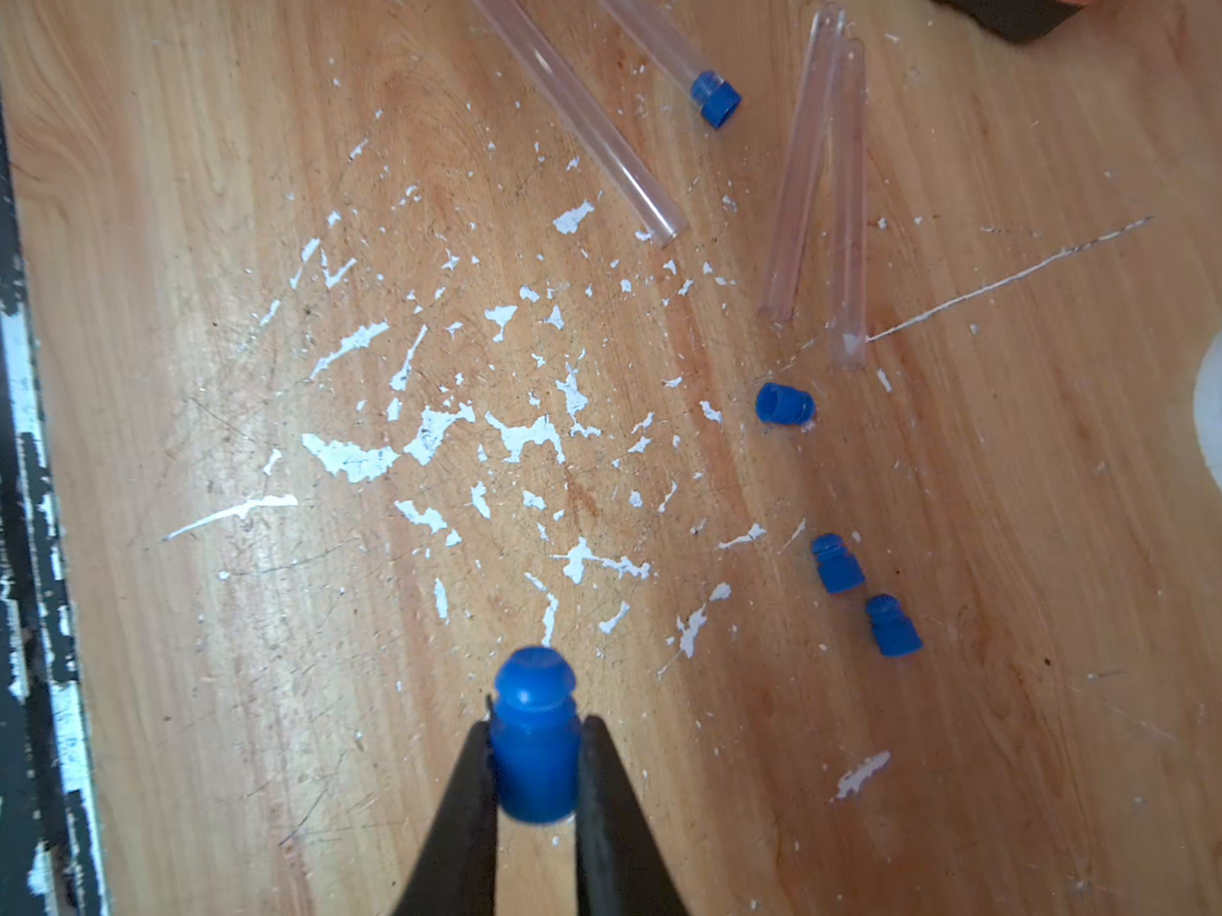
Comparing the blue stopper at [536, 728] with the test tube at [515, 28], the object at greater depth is the test tube.
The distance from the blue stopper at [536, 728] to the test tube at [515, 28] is 278 millimetres.
